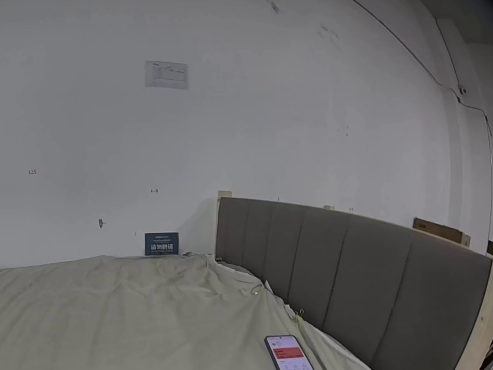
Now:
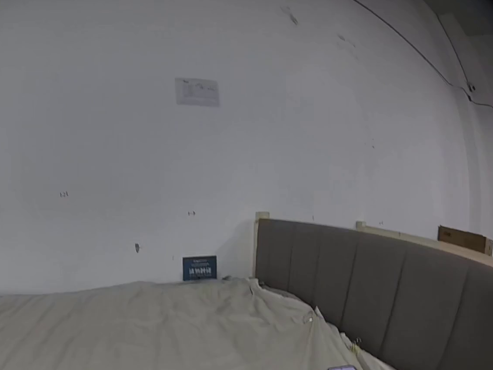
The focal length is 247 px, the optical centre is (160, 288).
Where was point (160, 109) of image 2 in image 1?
[128, 90]
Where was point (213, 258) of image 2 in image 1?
[175, 235]
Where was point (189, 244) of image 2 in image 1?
[152, 222]
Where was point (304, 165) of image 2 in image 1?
[271, 148]
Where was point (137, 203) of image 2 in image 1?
[101, 181]
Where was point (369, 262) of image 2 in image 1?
[313, 235]
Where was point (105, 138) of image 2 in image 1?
[73, 118]
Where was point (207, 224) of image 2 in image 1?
[169, 202]
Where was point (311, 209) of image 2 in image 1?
[276, 190]
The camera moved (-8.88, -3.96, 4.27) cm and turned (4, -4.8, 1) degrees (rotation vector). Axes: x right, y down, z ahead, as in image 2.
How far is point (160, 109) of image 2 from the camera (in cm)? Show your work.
Same point in image 1: (128, 90)
Lens distortion: too large to triangulate
Estimated depth ≈ 98.4 cm
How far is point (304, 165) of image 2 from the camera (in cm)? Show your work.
Same point in image 1: (271, 148)
Lens distortion: too large to triangulate
Estimated depth ≈ 112.5 cm
